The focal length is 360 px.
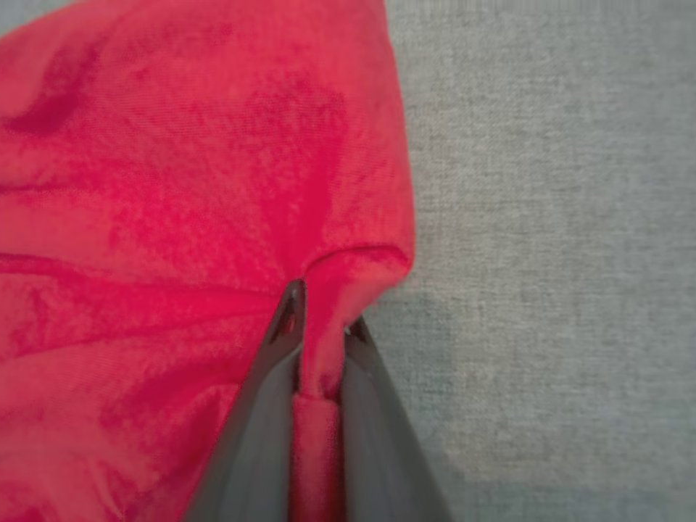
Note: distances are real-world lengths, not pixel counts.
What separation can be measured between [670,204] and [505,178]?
4.8 centimetres

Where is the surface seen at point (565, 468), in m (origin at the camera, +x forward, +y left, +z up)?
(0.105, -0.060, -0.057)

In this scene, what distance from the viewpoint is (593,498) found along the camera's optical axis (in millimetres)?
104

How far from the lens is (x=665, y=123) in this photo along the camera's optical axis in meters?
0.12

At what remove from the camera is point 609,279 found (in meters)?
0.11

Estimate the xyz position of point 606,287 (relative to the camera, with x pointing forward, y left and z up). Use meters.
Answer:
(0.111, -0.074, -0.008)

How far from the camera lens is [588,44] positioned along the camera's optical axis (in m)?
0.12

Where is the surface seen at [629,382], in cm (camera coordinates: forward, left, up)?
(10.7, -7.8, -3.4)

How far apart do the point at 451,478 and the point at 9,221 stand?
0.17 meters

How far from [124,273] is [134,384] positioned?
0.116 feet

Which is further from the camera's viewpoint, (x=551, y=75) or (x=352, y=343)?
(x=551, y=75)

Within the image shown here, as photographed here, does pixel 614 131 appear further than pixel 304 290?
Yes

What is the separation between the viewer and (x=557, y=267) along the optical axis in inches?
4.39

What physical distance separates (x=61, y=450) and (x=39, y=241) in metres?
0.07

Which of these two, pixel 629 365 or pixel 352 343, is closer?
pixel 352 343

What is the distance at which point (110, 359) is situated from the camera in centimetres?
10.3

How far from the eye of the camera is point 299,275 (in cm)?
10.2

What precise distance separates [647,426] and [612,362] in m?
0.02

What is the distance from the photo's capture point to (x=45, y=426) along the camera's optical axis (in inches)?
3.99

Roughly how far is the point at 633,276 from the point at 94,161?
0.567 ft

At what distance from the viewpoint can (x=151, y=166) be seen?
11.2cm
